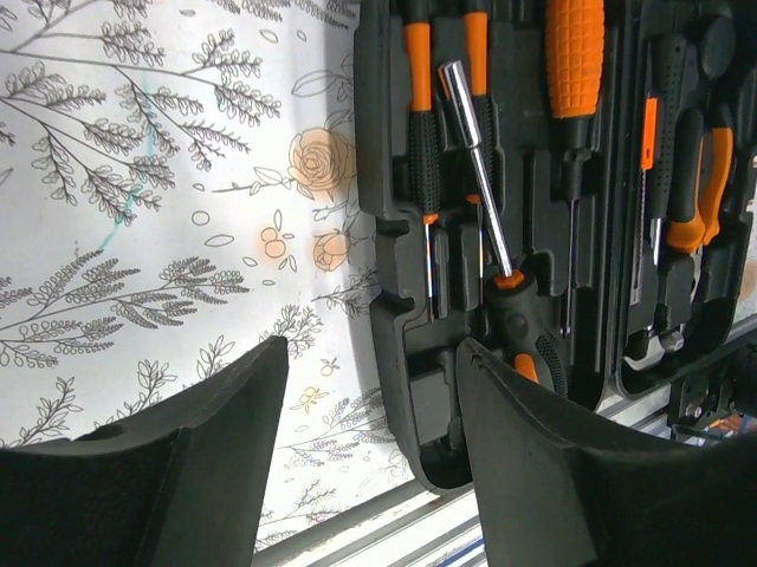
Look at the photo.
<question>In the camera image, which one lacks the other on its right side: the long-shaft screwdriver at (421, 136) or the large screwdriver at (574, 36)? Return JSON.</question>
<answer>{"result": "the large screwdriver"}</answer>
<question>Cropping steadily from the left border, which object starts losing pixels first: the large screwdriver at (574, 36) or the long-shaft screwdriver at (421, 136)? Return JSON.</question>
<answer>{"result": "the long-shaft screwdriver"}</answer>
